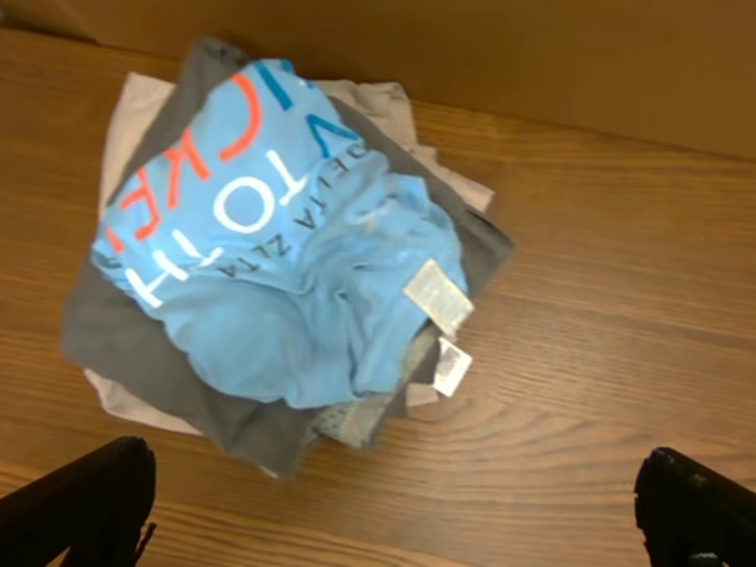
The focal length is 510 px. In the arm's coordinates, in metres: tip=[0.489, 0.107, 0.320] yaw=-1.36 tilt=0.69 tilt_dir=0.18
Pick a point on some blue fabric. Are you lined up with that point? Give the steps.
Blue fabric: at (265, 241)
Spot straight below the gripper: (386, 424)
Offset right in the image ≈ -0.081 m
Offset up in the image ≈ 0.115 m
Image right, in the arm's axes = (cos(yaw), sin(yaw)) = (cos(-1.36), sin(-1.36)) = (0.209, -0.978)
Image up, in the arm's axes = (-sin(yaw), cos(yaw)) = (0.978, 0.209)
Move = offset right · image right + offset up · image up = -0.081 · (0.209, -0.978) + 0.115 · (0.978, 0.209) = (0.096, 0.103) m
New position = tip + move = (0.489, 0.107) + (0.096, 0.103) = (0.585, 0.210) m
Length of the move = √(0.096² + 0.103²) = 0.141 m
Lined up (within 0.02 m)? 0.141 ≥ 0.02, so no
